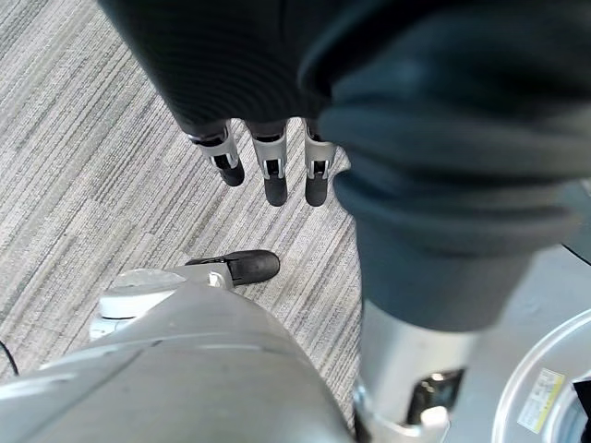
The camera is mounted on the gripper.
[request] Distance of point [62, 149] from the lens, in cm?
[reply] 48.1
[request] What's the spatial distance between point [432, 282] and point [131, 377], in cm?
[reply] 11.0
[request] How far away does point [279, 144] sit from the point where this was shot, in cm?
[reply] 15.8
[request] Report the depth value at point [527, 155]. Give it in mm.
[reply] 48
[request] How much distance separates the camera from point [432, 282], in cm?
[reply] 6.5
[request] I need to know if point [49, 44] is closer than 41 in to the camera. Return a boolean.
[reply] True
